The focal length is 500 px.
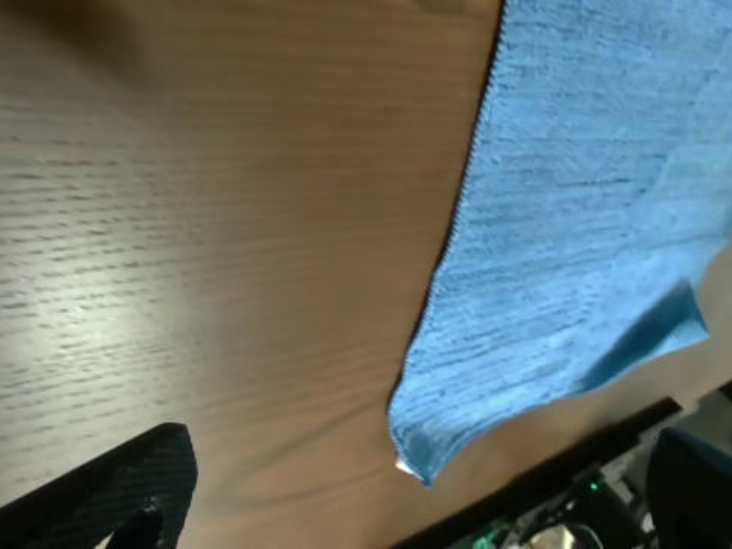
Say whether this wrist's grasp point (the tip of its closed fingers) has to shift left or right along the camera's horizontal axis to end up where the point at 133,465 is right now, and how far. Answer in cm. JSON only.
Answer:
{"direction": "left", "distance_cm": 4.5}

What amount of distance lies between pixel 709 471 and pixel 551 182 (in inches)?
6.98

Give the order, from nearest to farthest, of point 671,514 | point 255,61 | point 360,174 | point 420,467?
1. point 671,514
2. point 255,61
3. point 360,174
4. point 420,467

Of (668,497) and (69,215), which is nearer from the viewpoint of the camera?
(668,497)

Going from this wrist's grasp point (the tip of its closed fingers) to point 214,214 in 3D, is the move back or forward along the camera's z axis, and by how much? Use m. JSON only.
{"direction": "forward", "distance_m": 0.063}

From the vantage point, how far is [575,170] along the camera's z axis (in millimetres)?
232

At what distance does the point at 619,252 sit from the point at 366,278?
187mm

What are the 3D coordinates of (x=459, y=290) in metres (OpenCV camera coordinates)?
(0.046, 0.008, 0.240)

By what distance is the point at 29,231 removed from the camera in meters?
0.14

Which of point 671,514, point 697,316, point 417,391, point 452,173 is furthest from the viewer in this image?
point 697,316

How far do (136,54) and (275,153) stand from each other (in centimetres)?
4.4

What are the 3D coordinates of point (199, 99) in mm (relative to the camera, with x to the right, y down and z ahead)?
(-44, -47, 137)

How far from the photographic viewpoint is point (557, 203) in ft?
0.78

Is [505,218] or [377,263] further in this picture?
[505,218]

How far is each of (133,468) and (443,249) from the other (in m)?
0.16

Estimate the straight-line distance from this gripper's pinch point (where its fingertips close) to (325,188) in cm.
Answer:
10.1

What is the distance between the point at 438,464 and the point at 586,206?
190 millimetres

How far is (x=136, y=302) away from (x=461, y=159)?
0.412 feet

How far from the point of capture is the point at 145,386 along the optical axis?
184mm

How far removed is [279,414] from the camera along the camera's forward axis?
229mm

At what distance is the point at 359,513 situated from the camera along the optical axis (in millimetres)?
330

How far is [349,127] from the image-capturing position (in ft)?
0.53

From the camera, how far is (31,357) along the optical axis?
15.7 cm

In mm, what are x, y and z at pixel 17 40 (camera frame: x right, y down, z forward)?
(-74, -50, 113)

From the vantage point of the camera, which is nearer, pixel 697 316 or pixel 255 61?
pixel 255 61

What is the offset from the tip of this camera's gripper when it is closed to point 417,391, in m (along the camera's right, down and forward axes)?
(0.020, 0.031, 0.179)

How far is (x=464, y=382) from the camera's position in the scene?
0.29 m
